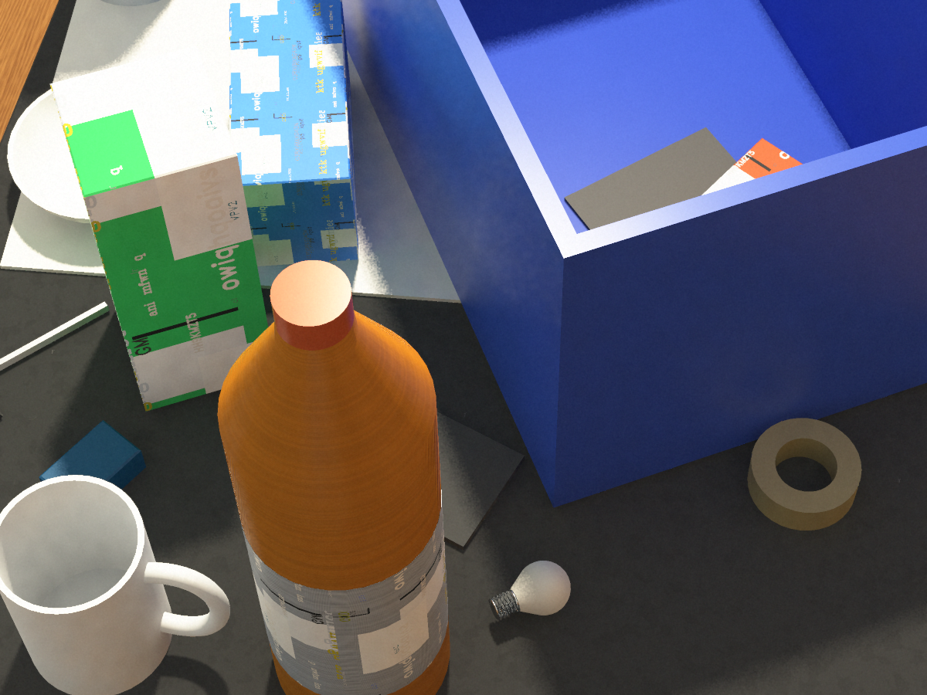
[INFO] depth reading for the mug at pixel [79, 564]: 1000 mm
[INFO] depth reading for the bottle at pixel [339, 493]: 765 mm
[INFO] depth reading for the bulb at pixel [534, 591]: 974 mm
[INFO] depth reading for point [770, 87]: 1176 mm
